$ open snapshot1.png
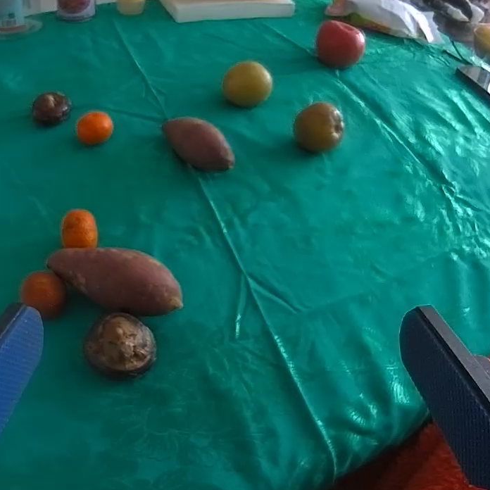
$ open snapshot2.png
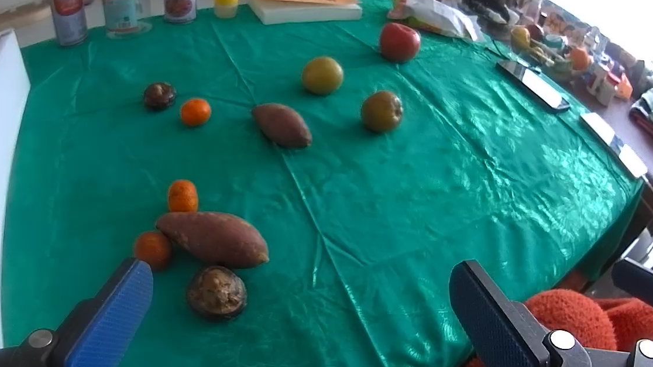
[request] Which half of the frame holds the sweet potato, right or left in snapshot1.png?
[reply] left
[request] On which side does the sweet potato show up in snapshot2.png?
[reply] left
